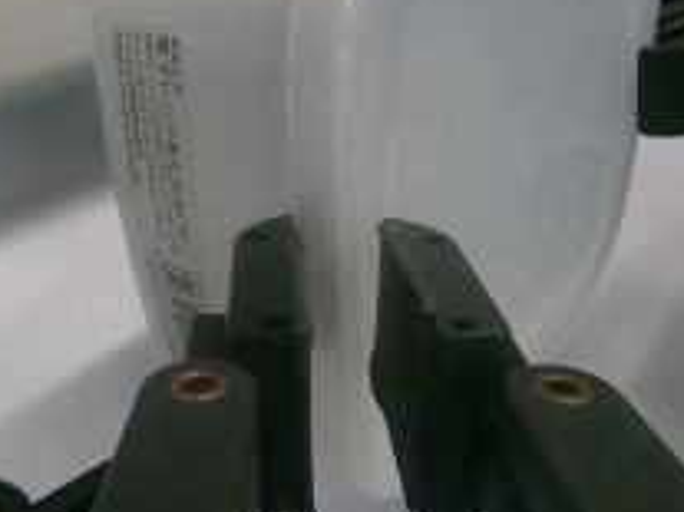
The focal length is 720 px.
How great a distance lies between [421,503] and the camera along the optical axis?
9.0cm

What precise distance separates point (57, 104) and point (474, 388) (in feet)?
0.69

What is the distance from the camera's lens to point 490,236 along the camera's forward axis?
6.91 inches

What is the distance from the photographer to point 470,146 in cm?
15.9

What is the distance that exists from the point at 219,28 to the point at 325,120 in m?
0.03

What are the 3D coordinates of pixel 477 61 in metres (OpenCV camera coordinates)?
(0.027, -0.039, 0.149)

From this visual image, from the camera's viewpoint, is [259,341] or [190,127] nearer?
[259,341]

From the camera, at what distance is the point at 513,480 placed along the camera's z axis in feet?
0.25

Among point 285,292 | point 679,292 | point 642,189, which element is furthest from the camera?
point 642,189

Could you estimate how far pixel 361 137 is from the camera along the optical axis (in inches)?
4.43

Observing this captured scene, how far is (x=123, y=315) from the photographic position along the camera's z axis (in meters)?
0.20

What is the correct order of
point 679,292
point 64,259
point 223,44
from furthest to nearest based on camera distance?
1. point 679,292
2. point 64,259
3. point 223,44

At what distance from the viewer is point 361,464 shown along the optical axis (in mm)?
129

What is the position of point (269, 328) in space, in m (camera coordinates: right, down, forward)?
(-0.009, 0.009, 0.086)

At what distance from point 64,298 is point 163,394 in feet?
0.46

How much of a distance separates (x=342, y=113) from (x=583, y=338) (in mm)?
199

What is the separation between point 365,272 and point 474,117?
53mm

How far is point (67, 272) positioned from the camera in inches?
8.07

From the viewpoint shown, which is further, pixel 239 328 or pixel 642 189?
pixel 642 189

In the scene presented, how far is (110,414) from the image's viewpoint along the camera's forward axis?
0.18 meters

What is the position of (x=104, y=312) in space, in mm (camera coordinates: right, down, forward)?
(-69, 16, 201)

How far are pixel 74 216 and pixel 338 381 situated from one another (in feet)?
0.43

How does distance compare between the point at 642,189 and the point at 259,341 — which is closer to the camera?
the point at 259,341
